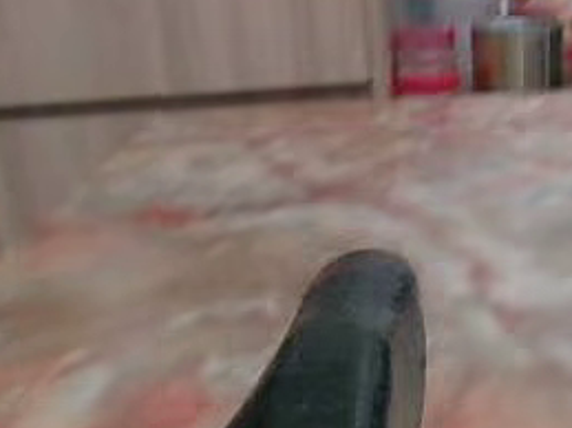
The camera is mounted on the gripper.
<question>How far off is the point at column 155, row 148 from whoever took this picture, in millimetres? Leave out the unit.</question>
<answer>878</answer>
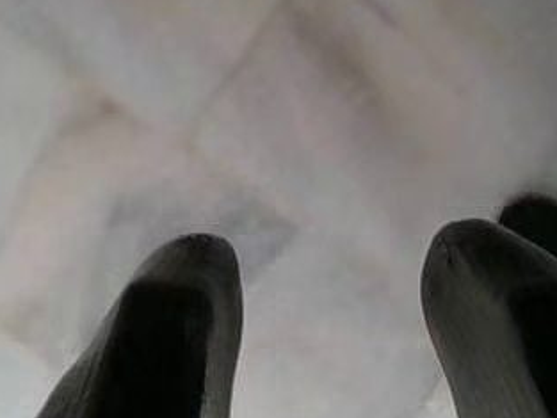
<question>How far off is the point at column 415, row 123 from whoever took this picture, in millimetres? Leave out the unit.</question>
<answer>658</answer>
